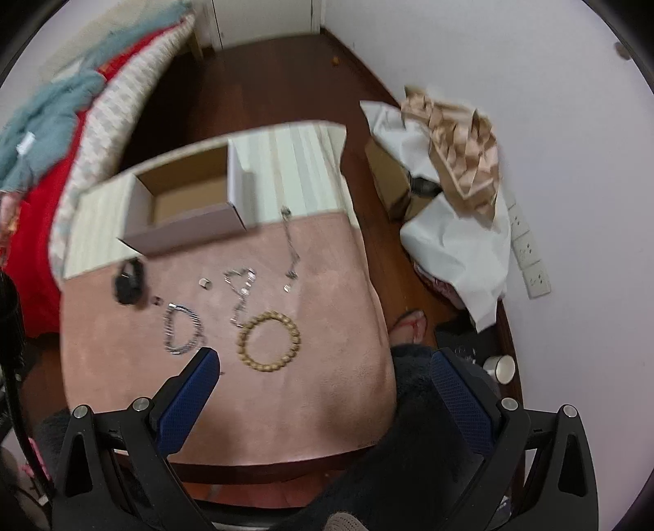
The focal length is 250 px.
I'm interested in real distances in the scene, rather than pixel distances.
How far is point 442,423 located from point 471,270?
1.675 ft

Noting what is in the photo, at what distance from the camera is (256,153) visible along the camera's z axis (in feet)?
1.264

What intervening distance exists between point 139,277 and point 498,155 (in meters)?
0.904

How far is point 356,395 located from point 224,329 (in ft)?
0.612

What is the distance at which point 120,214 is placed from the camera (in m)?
0.344

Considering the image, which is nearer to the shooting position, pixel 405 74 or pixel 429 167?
pixel 429 167

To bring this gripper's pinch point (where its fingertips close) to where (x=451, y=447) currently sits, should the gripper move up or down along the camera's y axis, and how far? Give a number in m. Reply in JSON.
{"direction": "down", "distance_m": 0.128}

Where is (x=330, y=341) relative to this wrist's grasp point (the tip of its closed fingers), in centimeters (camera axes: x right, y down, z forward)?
(0.5, 4.3, 17.6)

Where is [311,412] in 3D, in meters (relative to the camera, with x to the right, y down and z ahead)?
(-0.017, 0.166, 0.277)

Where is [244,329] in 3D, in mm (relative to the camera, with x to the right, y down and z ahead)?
(-103, 67, 303)

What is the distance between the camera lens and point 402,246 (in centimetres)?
77.2

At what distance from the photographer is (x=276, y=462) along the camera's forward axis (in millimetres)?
254

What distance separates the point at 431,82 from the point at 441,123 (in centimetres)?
23.7

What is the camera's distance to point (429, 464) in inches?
7.08

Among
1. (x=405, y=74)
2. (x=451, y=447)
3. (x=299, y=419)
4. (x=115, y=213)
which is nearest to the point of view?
(x=451, y=447)

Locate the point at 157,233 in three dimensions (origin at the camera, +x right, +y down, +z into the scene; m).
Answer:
(-0.223, -0.059, 0.278)

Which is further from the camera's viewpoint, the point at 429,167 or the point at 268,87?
the point at 268,87

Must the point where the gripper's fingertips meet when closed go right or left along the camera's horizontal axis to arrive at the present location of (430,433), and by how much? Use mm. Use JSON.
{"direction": "right", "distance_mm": 108}

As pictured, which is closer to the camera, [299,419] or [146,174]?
[299,419]

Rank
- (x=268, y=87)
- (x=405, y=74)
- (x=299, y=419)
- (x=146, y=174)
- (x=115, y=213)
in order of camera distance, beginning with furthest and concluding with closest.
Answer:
(x=268, y=87), (x=405, y=74), (x=115, y=213), (x=146, y=174), (x=299, y=419)

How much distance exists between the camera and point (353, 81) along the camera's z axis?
1.141 metres

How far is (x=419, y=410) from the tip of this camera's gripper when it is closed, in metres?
0.189

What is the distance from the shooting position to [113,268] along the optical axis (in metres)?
0.315

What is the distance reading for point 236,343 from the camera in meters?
0.297

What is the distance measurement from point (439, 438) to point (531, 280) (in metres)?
0.625

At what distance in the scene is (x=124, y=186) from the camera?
0.362 meters

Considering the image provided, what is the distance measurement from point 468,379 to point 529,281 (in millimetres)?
732
